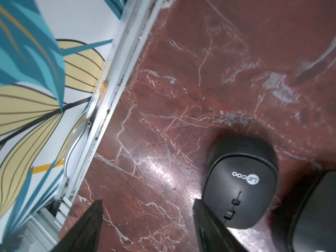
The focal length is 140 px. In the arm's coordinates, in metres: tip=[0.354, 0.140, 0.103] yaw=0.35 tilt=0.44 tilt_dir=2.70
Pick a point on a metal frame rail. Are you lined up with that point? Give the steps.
Metal frame rail: at (112, 87)
Where the gripper would land: (169, 156)
Offset right in the image ≈ -0.087 m
Offset up in the image ≈ 0.084 m
Image right, in the arm's axes = (cos(yaw), sin(yaw)) = (cos(0.35), sin(0.35)) = (0.939, 0.343)
Image up, in the arm's axes = (-sin(yaw), cos(yaw)) = (-0.343, 0.939)
Move = offset right · image right + offset up · image up = -0.087 · (0.939, 0.343) + 0.084 · (-0.343, 0.939) = (-0.111, 0.049) m
Target = tip + move = (0.354, 0.140) + (-0.111, 0.049) = (0.243, 0.189) m
Distance to move = √((-0.111)² + 0.049²) = 0.121 m
Lined up (within 0.02 m)? 0.121 ≥ 0.02, so no
